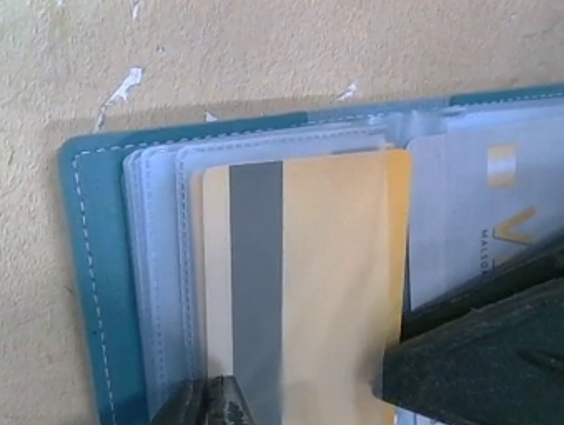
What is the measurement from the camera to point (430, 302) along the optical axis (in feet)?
0.568

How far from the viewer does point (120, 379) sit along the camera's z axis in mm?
146

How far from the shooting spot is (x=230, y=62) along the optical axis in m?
0.150

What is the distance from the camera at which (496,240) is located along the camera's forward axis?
0.181 m

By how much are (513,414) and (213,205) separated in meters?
0.085

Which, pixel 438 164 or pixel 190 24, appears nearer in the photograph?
pixel 190 24

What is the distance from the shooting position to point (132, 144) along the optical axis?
0.464 ft

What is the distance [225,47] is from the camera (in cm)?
14.9

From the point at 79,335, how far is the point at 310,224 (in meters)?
0.059

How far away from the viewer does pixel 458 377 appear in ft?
0.501

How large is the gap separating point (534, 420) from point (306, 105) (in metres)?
0.092

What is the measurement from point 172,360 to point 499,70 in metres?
0.119

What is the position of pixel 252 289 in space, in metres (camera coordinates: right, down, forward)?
(-0.007, 0.018, 0.148)

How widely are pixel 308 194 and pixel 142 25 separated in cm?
5.1

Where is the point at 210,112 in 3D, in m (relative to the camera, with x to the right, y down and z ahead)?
(-0.016, -0.022, 0.150)

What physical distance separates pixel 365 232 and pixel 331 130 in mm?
26

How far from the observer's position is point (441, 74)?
0.178 m

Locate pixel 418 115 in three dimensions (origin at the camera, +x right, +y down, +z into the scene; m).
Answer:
(0.035, -0.024, 0.172)

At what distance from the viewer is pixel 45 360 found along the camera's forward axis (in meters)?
0.139

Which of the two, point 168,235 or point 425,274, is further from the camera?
point 425,274

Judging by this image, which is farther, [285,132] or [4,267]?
[285,132]
